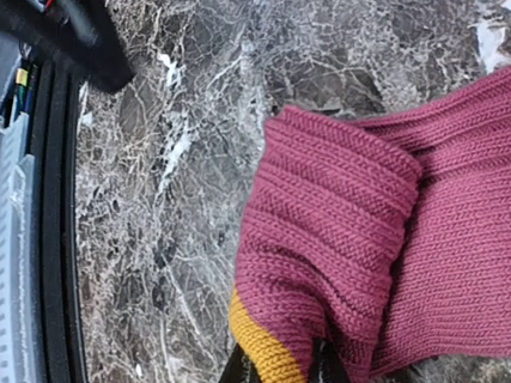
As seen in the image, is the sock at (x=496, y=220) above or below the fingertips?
above
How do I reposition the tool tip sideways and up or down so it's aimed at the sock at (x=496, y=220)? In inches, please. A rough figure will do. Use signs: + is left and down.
-2, -1
